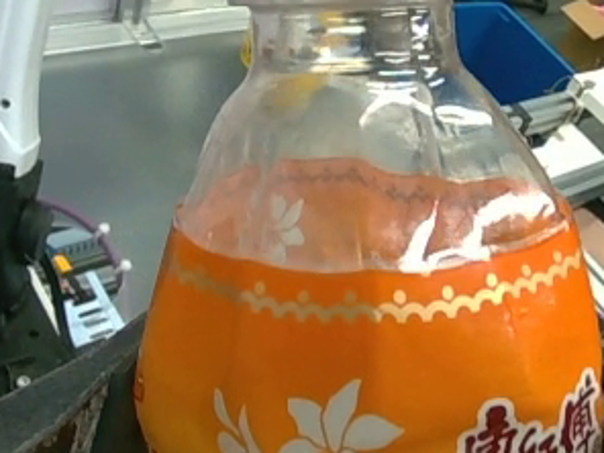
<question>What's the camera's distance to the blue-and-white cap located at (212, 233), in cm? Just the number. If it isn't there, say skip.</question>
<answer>skip</answer>
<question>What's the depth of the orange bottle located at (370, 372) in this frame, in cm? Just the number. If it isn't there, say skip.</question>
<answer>7.9</answer>
